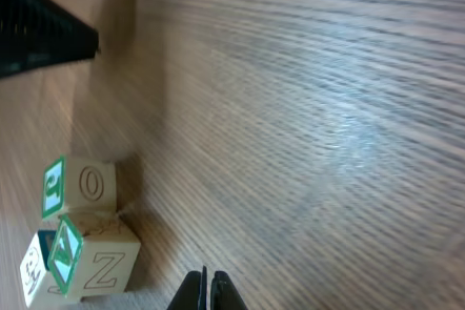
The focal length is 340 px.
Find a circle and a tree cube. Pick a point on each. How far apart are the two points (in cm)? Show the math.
Circle: at (91, 182), depth ≈ 18.0 cm
Tree cube: at (41, 292), depth ≈ 17.7 cm
Offset in the image plane ≈ 6.3 cm
Depth offset = 18.0 - 17.7 = 0.3 cm
Distance = sqrt(offset in the image plane^2 + depth offset^2) = sqrt(6.3^2 + 0.3^2) = 6.3 cm
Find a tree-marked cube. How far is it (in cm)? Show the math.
Pixel: (96, 246)
Opposite edges: (53, 245), (131, 269)
Span in pixels = sqrt((131 - 53)^2 + (269 - 245)^2) = 82 px
Real span ≈ 3.9 cm
Distance = focal length * real span / span in pixels = 340 * 3.9 / 82 = 16.2 cm
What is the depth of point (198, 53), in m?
0.158
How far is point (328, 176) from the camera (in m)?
0.103
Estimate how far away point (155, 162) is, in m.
0.168
